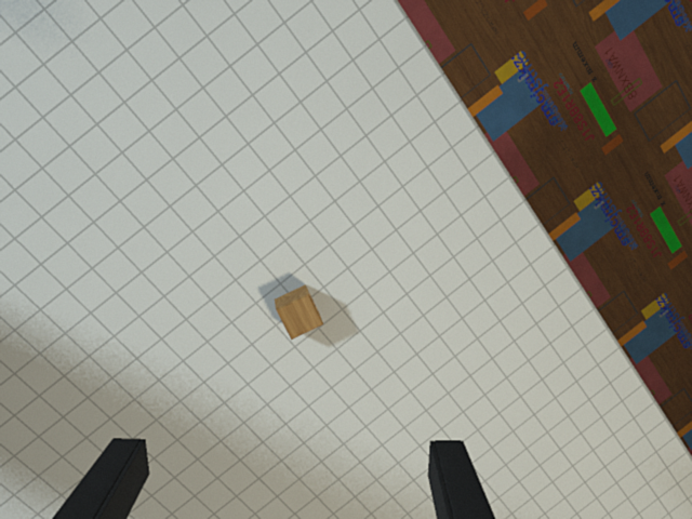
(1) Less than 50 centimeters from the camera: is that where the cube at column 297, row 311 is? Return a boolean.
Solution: true
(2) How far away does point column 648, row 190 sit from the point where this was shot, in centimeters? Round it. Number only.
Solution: 140
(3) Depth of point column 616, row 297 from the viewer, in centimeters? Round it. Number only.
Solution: 146
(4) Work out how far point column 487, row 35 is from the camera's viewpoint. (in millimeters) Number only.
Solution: 1238
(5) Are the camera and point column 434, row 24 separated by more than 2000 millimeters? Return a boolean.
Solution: false
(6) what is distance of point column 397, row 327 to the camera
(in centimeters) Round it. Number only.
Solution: 40
